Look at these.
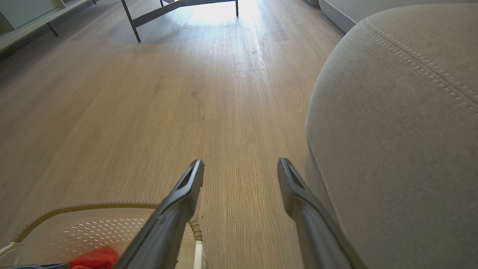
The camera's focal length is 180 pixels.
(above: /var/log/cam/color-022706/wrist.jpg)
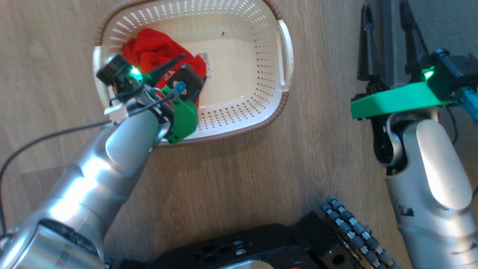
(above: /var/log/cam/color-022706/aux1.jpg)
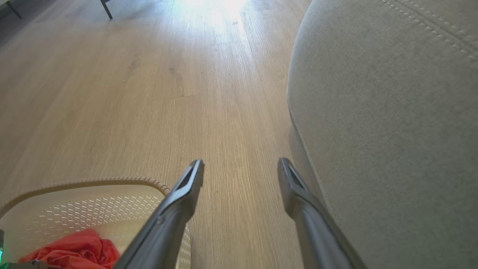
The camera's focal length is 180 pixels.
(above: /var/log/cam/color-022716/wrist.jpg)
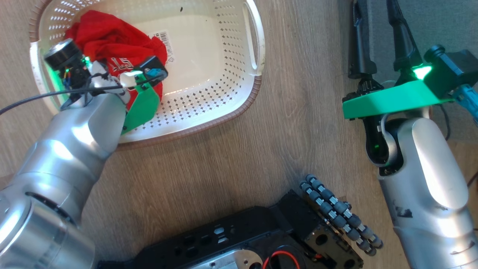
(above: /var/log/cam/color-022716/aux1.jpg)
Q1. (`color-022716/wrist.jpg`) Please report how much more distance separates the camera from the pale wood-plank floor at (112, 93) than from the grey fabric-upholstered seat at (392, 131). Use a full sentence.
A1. Along the optical axis, the pale wood-plank floor at (112, 93) is offset behind the grey fabric-upholstered seat at (392, 131) by 19.1 inches.

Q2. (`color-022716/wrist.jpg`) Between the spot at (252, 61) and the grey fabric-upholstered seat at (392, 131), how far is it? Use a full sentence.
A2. The grey fabric-upholstered seat at (392, 131) and the spot at (252, 61) are 23.1 inches apart.

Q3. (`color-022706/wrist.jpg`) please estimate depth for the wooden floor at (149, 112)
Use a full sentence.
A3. Measured from the camera, the wooden floor at (149, 112) is 26.3 inches away.

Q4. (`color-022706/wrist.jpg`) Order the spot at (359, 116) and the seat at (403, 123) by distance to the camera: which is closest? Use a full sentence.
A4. Of the spot at (359, 116) and the seat at (403, 123), the shallower in depth is the seat at (403, 123).

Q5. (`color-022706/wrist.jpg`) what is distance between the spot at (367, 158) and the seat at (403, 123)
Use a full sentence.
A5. The segment joining the spot at (367, 158) and the seat at (403, 123) has a length of 2.3 inches.

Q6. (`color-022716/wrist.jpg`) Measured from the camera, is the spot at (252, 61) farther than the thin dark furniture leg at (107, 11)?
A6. No

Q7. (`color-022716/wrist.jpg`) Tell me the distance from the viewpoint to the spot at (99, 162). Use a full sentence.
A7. From where the picture was taken, the spot at (99, 162) is about 18.5 inches away.

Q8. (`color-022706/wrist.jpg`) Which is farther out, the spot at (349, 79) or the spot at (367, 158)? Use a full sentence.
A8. Comparing the spot at (367, 158) and the spot at (349, 79), the more distant object is the spot at (349, 79).

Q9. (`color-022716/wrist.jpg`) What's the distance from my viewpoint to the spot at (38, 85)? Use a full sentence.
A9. The spot at (38, 85) has a depth from the camera of 27.7 inches.

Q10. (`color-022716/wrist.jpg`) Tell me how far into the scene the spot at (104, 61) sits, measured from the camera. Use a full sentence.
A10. The camera is separated from the spot at (104, 61) by 29.7 inches.

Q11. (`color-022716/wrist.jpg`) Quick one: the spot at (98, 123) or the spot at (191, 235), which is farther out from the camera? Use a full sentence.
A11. Out of the spot at (191, 235) and the spot at (98, 123), the one further from the camera is the spot at (98, 123).

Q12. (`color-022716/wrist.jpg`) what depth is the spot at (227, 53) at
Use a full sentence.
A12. The spot at (227, 53) lies at roughly 28.1 inches from the camera.

